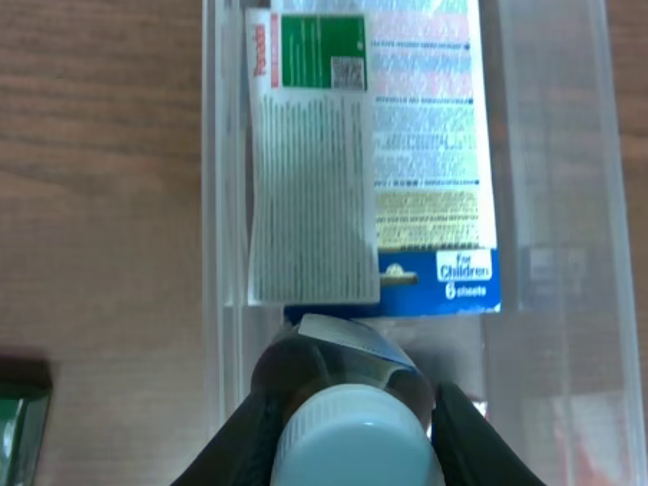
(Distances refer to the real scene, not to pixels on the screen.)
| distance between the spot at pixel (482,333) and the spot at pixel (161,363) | 16.0 centimetres. |
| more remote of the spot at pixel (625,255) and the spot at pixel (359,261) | The spot at pixel (625,255). |
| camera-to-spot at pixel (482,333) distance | 23.7 centimetres. |
